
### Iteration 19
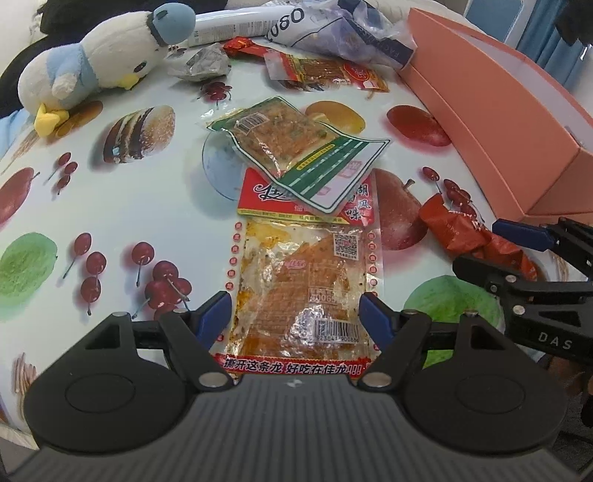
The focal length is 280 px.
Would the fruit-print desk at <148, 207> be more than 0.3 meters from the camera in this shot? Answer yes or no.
no


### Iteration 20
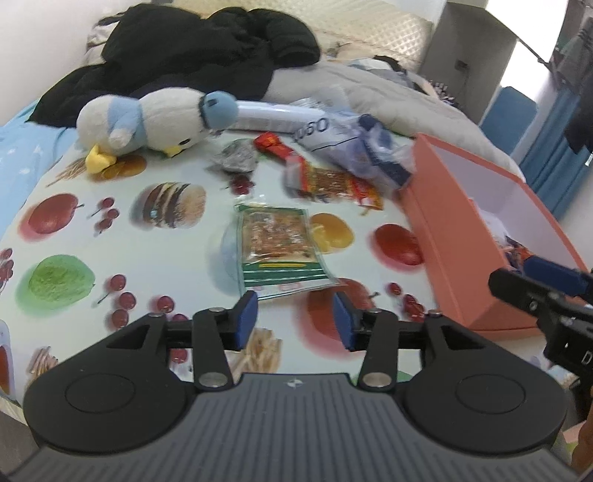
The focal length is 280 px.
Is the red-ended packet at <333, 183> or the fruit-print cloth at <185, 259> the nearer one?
fruit-print cloth


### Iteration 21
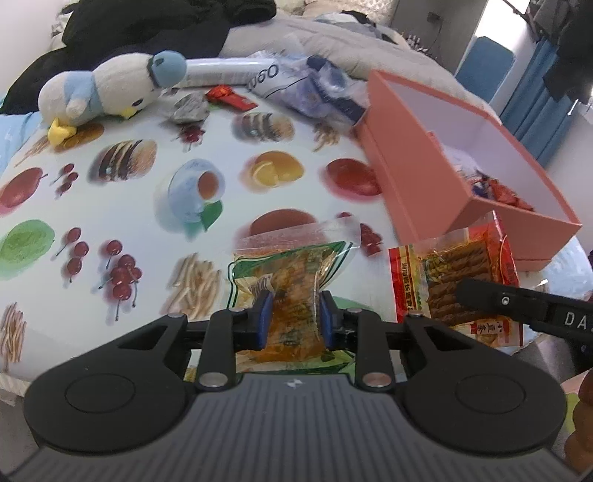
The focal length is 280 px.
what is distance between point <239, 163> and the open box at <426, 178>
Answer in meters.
0.237

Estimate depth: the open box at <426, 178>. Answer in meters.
0.273

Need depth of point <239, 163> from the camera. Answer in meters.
0.360

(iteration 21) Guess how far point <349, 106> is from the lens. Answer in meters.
0.429

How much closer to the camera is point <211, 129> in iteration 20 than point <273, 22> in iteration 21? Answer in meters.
0.191

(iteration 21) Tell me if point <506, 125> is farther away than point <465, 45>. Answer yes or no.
yes

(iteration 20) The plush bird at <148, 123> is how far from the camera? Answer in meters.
0.347

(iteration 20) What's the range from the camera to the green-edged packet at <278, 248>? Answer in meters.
0.331

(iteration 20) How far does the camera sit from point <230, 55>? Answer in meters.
0.558

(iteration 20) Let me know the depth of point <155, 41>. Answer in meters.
0.459

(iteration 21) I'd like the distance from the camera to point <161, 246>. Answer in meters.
0.253

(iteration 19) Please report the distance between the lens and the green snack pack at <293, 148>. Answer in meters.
0.237

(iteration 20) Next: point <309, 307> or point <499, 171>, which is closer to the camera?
point <309, 307>

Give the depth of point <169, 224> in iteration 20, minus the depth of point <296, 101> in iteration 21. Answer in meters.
-0.113

